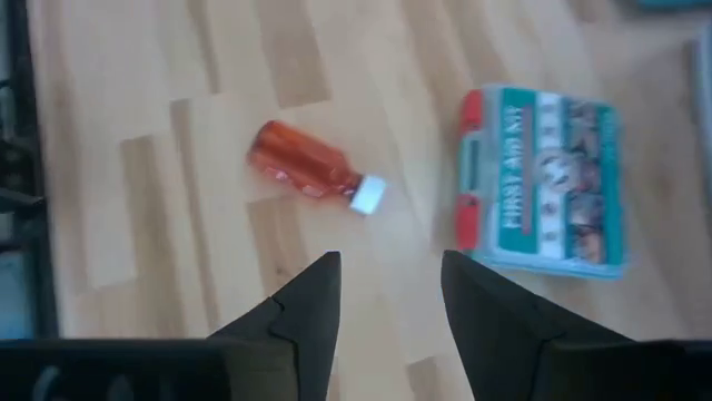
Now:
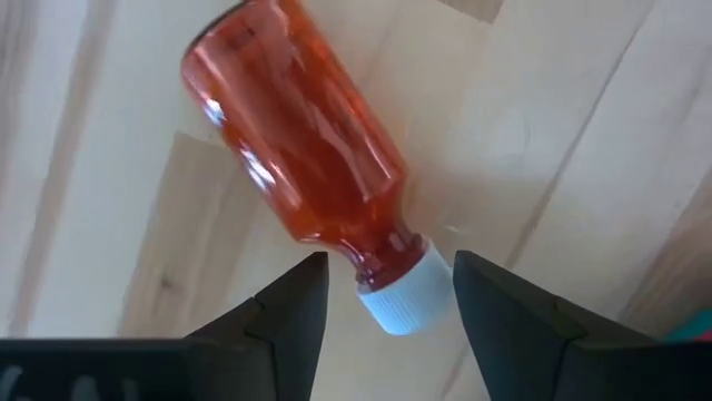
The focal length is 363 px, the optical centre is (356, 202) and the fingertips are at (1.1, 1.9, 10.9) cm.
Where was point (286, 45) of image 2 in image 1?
[277, 139]
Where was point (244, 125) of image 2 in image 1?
[286, 171]
